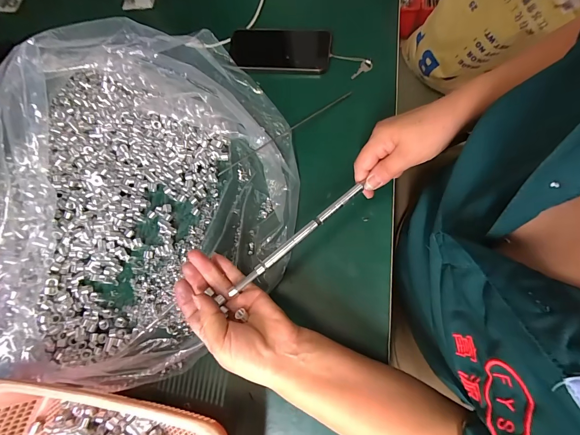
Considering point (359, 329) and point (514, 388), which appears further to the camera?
point (359, 329)

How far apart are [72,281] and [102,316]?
0.219 feet

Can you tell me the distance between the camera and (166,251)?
15.66 inches

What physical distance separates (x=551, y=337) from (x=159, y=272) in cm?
39.1

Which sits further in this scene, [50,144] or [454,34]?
[454,34]

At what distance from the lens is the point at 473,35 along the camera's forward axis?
946mm

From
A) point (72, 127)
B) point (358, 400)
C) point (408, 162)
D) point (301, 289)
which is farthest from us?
point (72, 127)

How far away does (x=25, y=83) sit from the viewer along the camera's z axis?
339 mm

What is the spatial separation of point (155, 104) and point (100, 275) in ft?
0.84

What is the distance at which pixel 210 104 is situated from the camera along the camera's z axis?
0.44 metres

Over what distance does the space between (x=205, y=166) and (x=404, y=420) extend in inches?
14.74

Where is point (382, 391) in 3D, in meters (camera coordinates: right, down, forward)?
(0.086, 0.161, 0.275)

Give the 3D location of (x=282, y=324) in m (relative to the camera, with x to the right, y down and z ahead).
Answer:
(-0.008, 0.104, 0.291)

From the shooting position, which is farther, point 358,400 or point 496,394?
point 358,400

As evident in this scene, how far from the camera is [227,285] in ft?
1.06

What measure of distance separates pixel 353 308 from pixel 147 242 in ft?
0.96

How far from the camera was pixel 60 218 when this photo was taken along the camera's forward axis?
0.42 meters

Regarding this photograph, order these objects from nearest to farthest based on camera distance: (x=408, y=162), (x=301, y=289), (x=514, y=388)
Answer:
(x=514, y=388) → (x=408, y=162) → (x=301, y=289)

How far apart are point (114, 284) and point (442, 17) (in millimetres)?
1237

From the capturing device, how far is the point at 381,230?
0.38 metres

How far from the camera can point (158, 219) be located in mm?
418

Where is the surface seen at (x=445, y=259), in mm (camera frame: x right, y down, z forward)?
(133, 36, 253)

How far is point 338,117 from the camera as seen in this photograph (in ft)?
1.42
